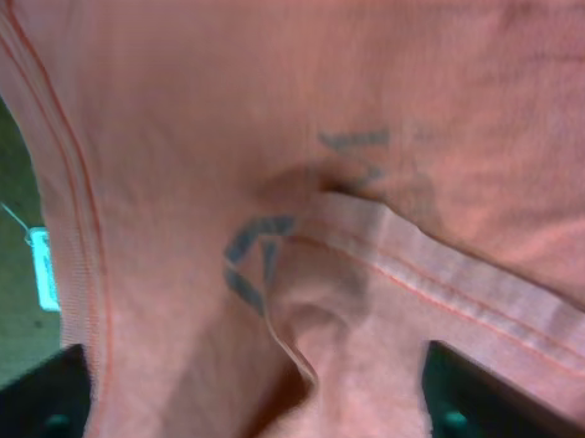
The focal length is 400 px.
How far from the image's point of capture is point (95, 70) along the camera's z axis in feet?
0.444

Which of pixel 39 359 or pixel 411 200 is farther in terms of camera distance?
pixel 39 359

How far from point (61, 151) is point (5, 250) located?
0.157 feet

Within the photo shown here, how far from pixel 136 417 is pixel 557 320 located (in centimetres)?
15.5

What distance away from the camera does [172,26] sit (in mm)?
133

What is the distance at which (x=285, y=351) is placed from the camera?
0.145 metres

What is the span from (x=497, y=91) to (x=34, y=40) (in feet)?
0.508

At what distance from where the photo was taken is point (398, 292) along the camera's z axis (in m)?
0.139

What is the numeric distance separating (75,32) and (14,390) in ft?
0.392

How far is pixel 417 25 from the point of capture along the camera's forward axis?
12.7cm

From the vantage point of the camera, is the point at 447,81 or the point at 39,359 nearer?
the point at 447,81

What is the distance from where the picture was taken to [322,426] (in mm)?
146

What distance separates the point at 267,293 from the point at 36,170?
99mm

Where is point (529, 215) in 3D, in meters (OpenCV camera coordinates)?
(0.074, -0.001, 0.132)

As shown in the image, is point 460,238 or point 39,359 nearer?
point 460,238

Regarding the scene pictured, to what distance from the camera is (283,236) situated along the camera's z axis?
0.139 m

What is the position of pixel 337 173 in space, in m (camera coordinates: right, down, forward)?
(0.014, -0.015, 0.135)

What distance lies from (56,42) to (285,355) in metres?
0.137

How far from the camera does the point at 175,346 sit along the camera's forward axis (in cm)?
14.8

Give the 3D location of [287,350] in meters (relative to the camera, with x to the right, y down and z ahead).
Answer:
(-0.002, 0.047, 0.145)

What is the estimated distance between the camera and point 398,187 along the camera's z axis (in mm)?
134
